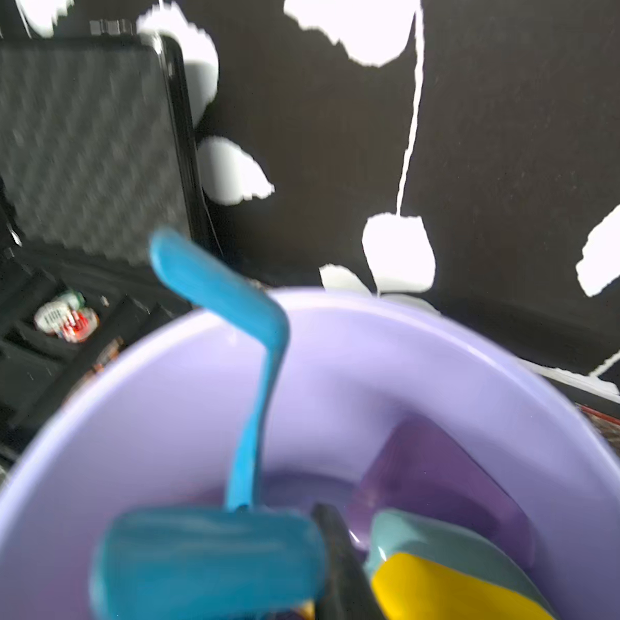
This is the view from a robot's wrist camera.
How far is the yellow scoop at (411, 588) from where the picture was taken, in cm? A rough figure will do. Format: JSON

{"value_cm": 12}

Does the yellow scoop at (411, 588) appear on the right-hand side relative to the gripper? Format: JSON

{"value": true}

